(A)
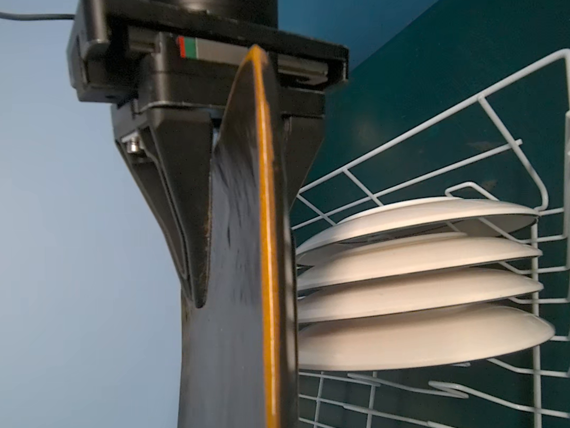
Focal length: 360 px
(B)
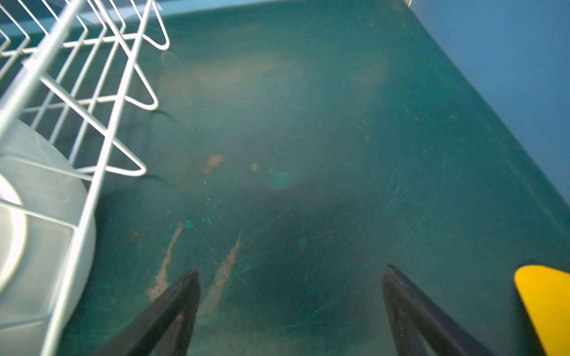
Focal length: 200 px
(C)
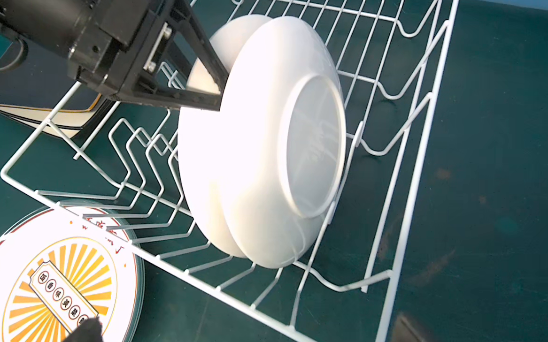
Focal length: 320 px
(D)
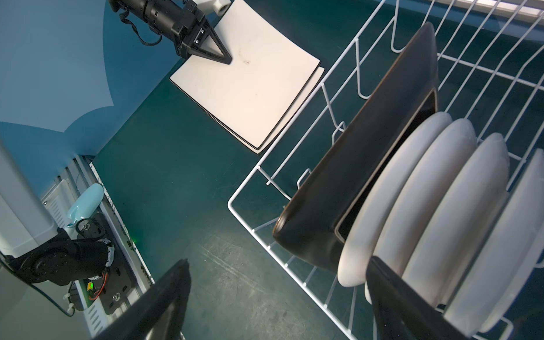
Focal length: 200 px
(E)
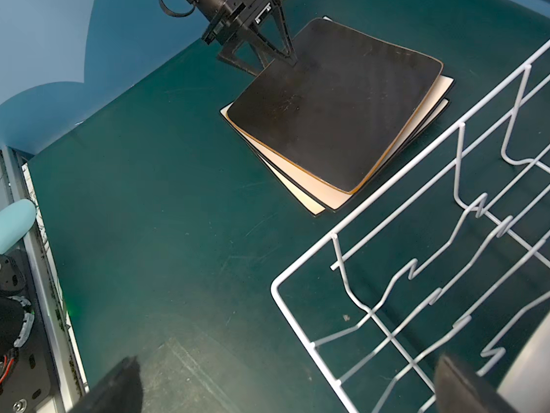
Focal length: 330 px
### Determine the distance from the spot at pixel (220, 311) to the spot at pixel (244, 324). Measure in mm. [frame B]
20 millimeters

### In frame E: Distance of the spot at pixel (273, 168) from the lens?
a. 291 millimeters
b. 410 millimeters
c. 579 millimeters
b. 410 millimeters

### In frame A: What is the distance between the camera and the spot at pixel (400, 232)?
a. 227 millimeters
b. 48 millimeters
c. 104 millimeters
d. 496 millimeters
a. 227 millimeters

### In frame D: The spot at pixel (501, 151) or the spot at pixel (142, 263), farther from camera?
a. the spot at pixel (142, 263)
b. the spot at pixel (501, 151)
a. the spot at pixel (142, 263)

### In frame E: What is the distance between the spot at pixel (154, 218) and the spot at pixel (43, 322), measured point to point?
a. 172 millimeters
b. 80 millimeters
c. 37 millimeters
a. 172 millimeters

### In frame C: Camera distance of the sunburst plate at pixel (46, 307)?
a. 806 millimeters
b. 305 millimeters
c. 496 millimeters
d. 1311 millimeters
b. 305 millimeters

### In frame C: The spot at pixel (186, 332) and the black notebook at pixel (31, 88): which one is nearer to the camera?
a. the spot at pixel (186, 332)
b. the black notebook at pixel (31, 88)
a. the spot at pixel (186, 332)

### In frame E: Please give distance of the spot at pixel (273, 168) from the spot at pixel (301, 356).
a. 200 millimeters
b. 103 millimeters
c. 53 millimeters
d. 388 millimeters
a. 200 millimeters

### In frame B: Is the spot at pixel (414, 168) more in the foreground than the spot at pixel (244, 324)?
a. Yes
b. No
b. No

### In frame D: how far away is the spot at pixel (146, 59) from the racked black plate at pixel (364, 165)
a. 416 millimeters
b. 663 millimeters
b. 663 millimeters

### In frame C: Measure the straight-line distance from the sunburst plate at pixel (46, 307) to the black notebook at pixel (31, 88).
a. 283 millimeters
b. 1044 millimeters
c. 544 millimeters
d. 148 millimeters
a. 283 millimeters

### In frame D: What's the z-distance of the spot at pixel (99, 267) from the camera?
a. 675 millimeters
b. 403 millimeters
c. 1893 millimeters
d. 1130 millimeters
b. 403 millimeters

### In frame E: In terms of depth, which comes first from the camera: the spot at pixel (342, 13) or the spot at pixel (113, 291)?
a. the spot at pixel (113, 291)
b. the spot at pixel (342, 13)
a. the spot at pixel (113, 291)

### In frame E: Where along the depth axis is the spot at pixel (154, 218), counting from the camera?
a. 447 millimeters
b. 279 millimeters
a. 447 millimeters

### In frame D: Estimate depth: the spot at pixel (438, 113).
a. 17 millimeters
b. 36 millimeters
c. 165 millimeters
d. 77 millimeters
c. 165 millimeters

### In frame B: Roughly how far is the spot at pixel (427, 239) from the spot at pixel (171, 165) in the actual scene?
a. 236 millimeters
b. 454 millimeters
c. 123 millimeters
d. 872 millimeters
a. 236 millimeters

